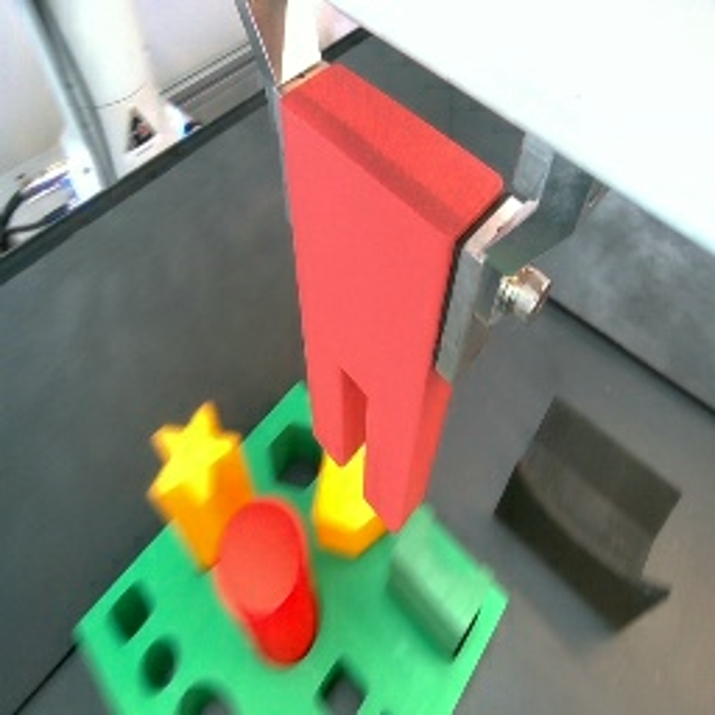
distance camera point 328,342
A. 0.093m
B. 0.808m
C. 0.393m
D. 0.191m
D
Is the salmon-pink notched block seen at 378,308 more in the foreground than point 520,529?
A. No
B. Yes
B
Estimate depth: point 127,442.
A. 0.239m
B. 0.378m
B
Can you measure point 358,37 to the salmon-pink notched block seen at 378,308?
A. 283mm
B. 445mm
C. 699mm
B
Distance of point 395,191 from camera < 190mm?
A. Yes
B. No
A
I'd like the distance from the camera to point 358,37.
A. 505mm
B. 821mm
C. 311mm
A
